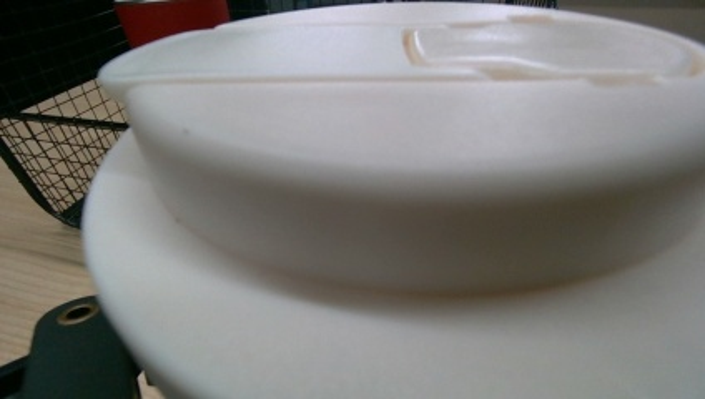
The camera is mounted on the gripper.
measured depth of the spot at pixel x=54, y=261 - 25.8 cm
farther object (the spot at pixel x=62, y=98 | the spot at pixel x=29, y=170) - the spot at pixel x=62, y=98
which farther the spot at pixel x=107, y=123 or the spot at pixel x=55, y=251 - the spot at pixel x=55, y=251
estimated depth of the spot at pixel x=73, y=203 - 29.6 cm
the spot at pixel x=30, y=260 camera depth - 26.1 cm
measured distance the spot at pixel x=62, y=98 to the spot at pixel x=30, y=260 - 34.6 cm
